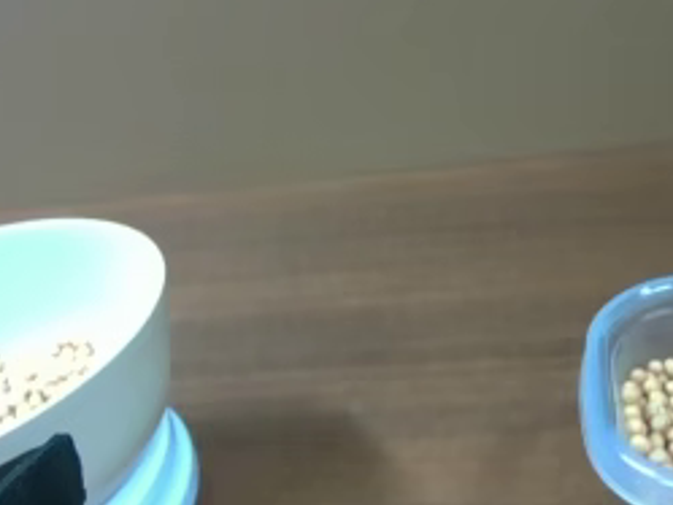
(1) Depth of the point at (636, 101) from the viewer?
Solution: 57.9 cm
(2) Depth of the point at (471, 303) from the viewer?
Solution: 47.3 cm
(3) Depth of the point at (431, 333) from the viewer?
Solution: 45.7 cm
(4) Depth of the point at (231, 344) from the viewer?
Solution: 49.3 cm
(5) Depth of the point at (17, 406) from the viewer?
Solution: 37.4 cm
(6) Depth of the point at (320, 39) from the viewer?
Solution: 60.5 cm
